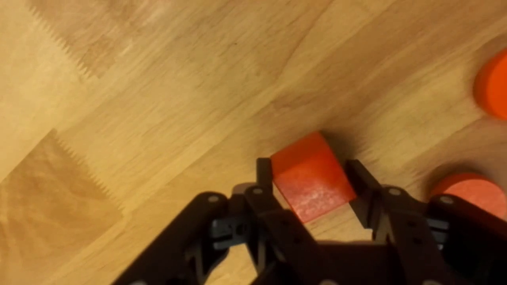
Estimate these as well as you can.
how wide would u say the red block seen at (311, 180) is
3.3 cm
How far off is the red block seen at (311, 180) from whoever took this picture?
14.8 cm
